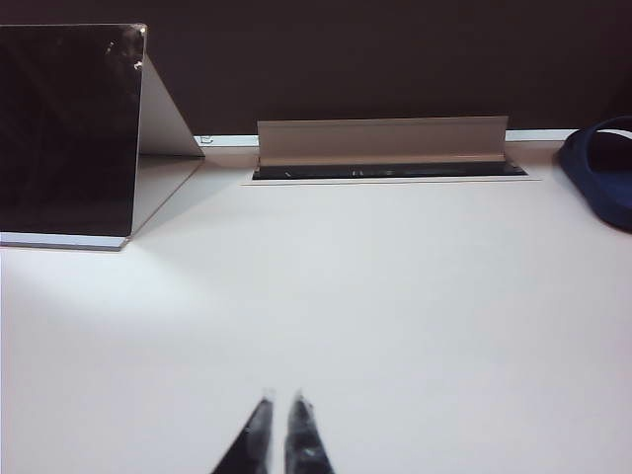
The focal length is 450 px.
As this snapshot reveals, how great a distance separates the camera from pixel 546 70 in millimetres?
644

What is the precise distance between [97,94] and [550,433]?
1.670ft

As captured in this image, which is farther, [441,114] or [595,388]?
[441,114]

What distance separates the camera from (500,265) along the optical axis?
0.421 meters

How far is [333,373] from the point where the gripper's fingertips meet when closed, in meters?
0.220

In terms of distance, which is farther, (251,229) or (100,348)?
(251,229)

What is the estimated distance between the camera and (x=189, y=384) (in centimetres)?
30.2

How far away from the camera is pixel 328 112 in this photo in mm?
683

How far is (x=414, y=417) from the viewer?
276 millimetres

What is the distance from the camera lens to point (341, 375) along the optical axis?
0.306 metres

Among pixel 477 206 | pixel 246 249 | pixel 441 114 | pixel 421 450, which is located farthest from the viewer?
pixel 441 114

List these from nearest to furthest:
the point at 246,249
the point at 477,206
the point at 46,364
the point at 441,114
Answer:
1. the point at 46,364
2. the point at 246,249
3. the point at 477,206
4. the point at 441,114

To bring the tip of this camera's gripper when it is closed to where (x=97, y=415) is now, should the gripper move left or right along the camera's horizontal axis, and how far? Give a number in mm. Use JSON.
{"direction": "left", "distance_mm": 131}

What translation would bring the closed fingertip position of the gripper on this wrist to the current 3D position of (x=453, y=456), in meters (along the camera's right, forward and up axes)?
(0.083, 0.157, -0.087)

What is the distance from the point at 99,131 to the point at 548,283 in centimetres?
46.9

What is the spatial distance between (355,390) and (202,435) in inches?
3.84

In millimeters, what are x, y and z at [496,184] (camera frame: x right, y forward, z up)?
(227, 585, 67)

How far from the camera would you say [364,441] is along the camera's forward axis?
262mm

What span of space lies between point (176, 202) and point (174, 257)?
128 mm

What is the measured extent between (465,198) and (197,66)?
0.417m

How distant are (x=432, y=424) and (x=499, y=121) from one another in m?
0.522

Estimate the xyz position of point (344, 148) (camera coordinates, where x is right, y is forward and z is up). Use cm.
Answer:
(3.4, 67.9, 13.2)

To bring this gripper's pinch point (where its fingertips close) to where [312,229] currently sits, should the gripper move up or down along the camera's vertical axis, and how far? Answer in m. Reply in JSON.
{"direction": "up", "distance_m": 0.044}

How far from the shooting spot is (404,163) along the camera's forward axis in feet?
2.162

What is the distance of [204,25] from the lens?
61.8cm

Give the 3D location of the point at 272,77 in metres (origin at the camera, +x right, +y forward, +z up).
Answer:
(-0.072, 0.655, 0.230)

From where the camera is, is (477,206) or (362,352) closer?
(362,352)
